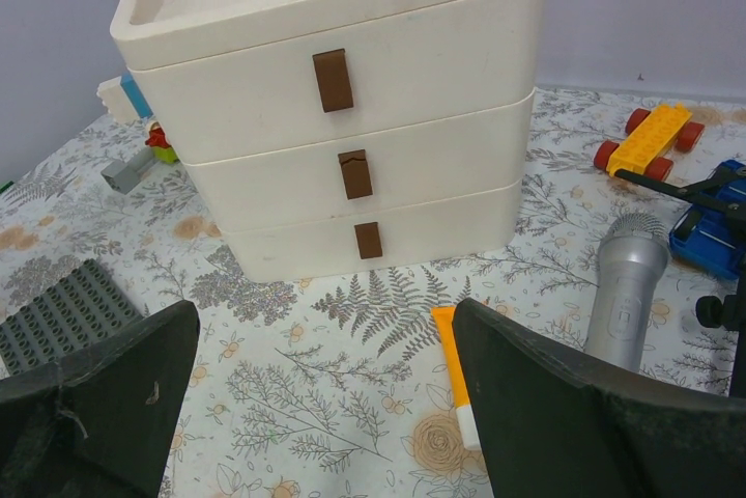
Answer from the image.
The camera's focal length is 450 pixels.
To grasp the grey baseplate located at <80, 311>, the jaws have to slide left.
